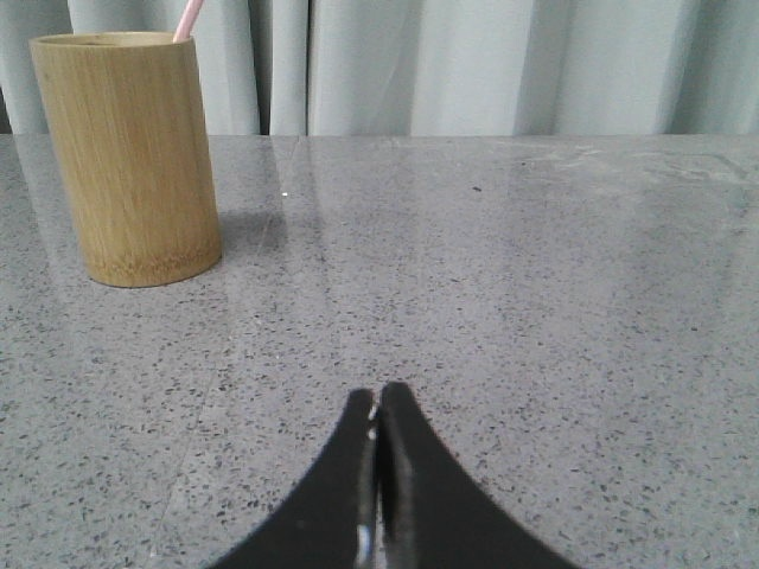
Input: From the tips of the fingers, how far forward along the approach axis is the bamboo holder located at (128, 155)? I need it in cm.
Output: 19.8 cm along the approach axis.
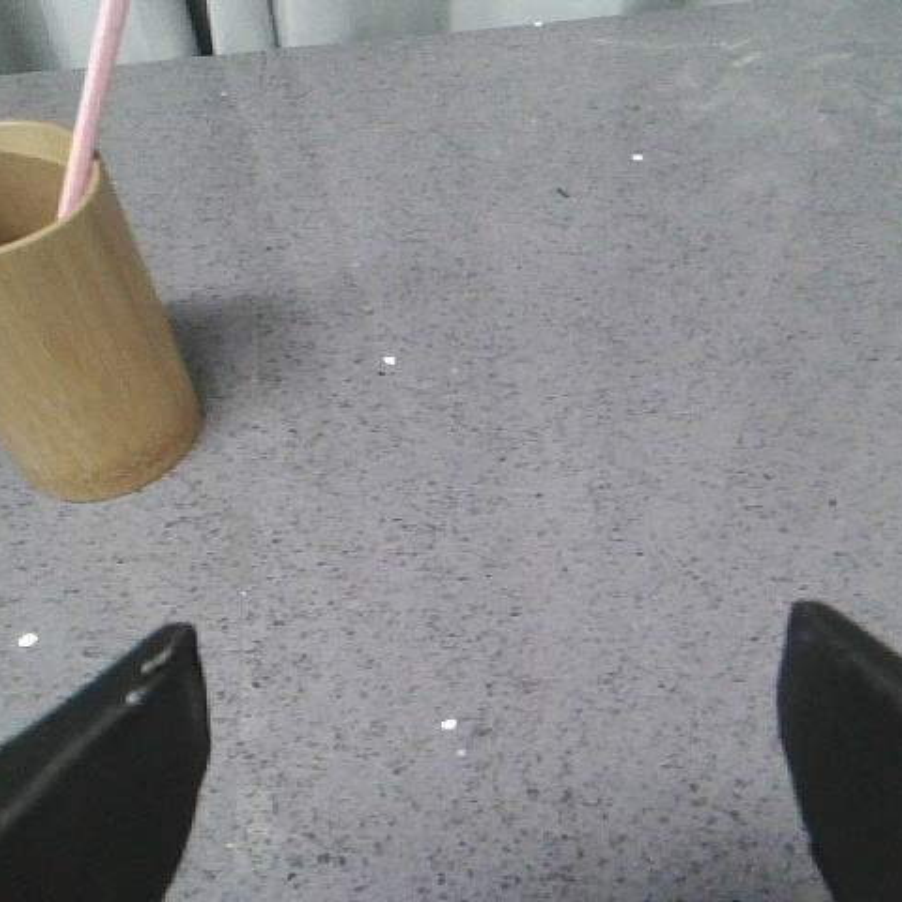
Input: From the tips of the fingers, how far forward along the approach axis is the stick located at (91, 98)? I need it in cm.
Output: 22.5 cm along the approach axis.
